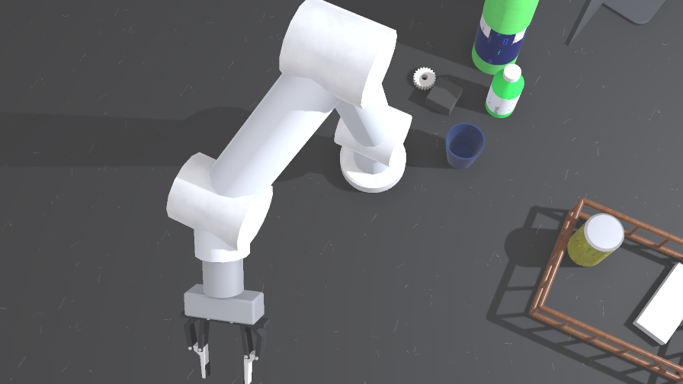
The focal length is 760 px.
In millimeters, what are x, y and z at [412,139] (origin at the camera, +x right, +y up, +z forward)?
(136, 101, 1454)

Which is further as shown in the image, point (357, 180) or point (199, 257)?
point (357, 180)

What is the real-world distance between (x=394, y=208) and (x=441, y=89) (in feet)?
0.812

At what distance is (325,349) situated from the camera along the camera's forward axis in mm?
1336

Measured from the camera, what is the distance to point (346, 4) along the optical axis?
5.091ft

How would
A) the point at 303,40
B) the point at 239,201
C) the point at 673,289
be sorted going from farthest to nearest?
1. the point at 673,289
2. the point at 239,201
3. the point at 303,40

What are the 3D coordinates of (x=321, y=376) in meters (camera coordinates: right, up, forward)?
(-0.035, -0.322, 1.322)

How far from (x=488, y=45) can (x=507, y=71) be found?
8.6 centimetres

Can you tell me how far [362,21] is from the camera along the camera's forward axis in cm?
82.6

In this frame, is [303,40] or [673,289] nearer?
[303,40]

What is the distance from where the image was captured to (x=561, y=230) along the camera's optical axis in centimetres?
138.0

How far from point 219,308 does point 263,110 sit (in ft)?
0.925

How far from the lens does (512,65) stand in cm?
134.2

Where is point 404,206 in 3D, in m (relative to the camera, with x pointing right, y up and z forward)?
(0.117, -0.028, 1.413)

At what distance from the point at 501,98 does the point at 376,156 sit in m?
0.286

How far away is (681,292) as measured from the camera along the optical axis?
1323 millimetres

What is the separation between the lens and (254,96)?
1.494m

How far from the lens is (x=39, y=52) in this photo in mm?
1542

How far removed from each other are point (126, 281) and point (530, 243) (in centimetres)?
73.8

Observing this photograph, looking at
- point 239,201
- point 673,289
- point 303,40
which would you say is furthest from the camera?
point 673,289

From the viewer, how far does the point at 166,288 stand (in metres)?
1.380

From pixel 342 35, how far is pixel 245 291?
0.384 metres

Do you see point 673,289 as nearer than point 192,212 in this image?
No
